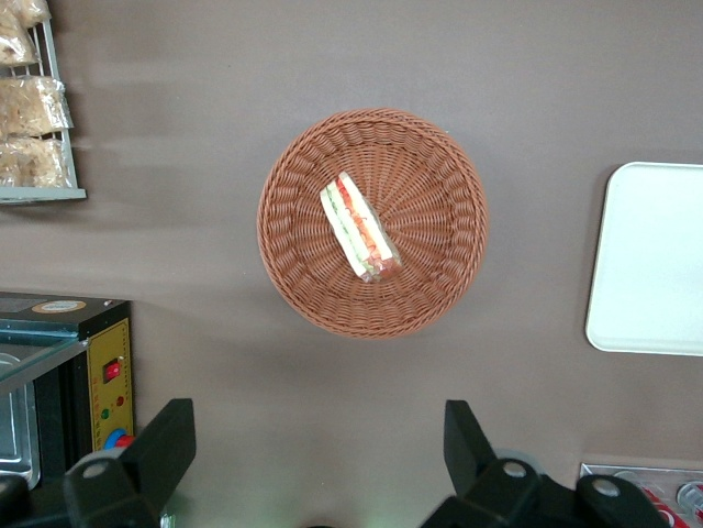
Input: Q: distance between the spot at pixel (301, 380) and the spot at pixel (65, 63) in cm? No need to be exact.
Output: 55 centimetres
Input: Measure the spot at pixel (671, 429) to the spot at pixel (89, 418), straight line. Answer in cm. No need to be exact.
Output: 82 centimetres
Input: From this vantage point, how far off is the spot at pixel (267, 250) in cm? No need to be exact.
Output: 55 centimetres
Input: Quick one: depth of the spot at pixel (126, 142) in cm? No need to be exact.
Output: 59 centimetres
